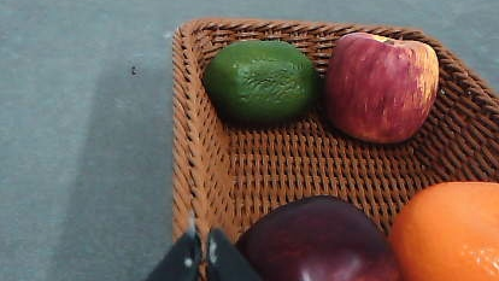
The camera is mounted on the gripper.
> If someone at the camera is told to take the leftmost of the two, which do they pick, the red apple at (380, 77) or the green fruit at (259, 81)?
the green fruit
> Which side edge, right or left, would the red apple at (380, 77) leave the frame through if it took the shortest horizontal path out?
right
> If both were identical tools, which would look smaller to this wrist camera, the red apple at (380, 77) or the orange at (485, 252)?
the red apple
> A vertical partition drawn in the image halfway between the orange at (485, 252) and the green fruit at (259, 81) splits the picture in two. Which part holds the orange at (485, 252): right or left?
right
